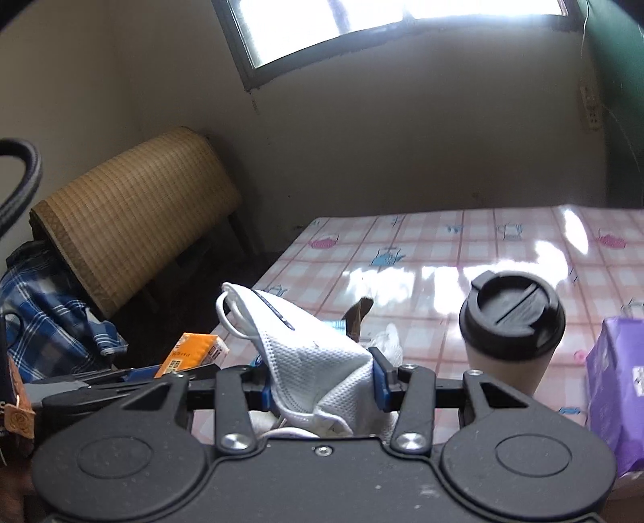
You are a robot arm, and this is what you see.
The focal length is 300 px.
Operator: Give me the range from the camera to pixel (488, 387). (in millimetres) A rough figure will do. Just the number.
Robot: 79
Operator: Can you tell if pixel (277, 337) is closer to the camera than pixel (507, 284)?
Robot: yes
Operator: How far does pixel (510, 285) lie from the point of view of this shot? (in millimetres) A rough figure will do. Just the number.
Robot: 190
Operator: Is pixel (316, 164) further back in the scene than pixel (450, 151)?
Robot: yes
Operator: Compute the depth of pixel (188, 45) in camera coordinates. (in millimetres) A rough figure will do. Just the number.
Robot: 931
